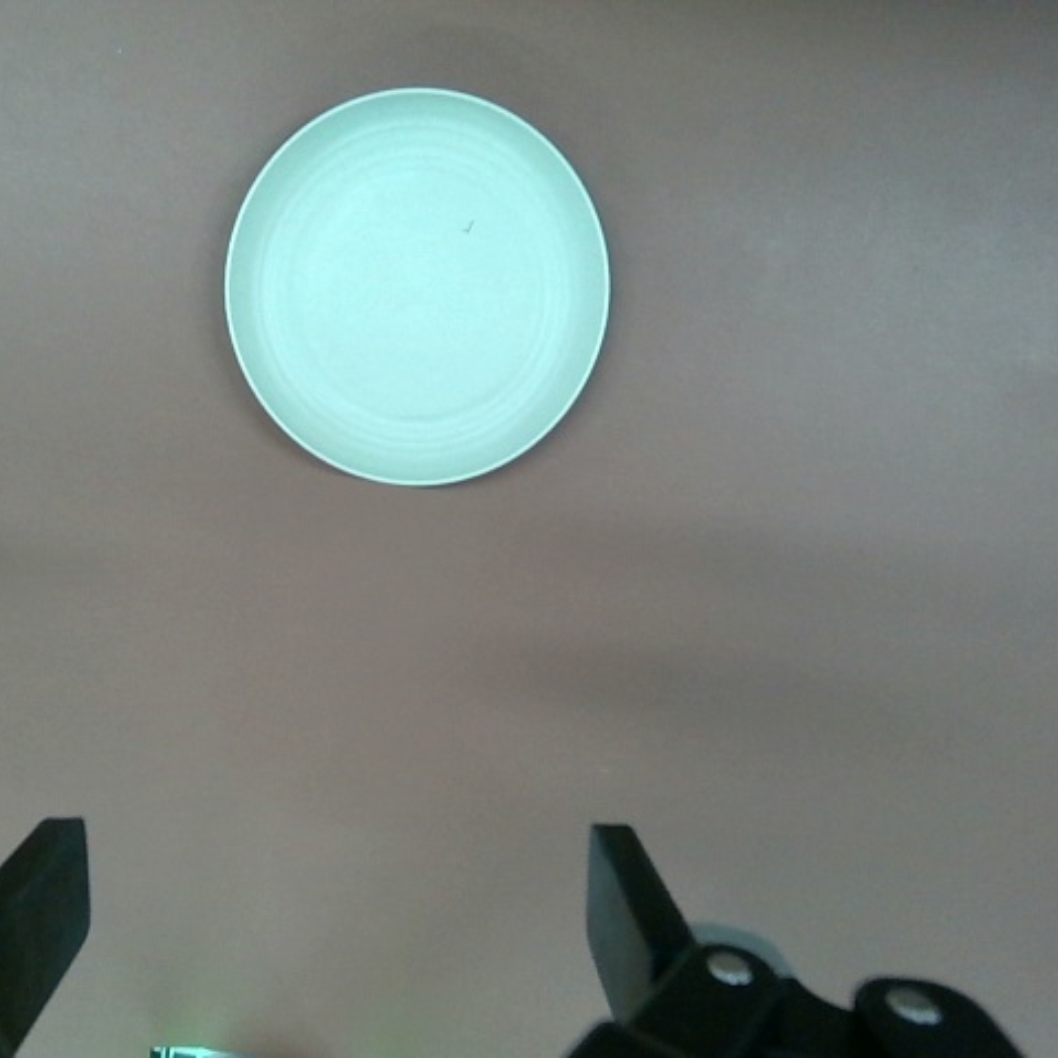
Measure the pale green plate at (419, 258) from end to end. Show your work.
True size ≈ 22.9 cm
Edges: (279, 424), (555, 148)
Size in pixels = √((555 − 279)² + (424 − 148)²) = 390 px
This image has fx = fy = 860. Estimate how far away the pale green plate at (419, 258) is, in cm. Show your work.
Depth = focal length × true size / size in pixels = 860 × 22.9 / 390 = 50.5 cm
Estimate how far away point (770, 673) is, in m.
0.589
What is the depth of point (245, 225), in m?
0.498
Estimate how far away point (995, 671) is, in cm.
58.8
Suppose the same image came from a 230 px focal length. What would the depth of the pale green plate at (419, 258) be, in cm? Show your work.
Depth = focal length × true size / size in pixels = 230 × 22.9 / 390 = 13.5 cm
